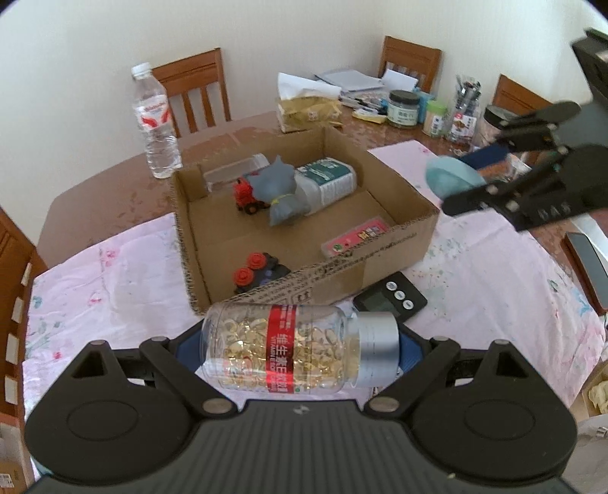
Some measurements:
the tissue pack near (x=307, y=106) to the capsule bottle near (x=300, y=347) depth separation: 415mm.
the floral tablecloth near (x=110, y=277) distance to camera: 315mm.
camera range to the red toy vehicle near (x=244, y=193): 341mm.
more distant: the teal label near (x=324, y=179) or the cardboard box near (x=384, y=251): The teal label.
the black digital timer near (x=391, y=298) distance from viewpoint: 279mm.
measured depth of pixel (x=245, y=191): 339mm.
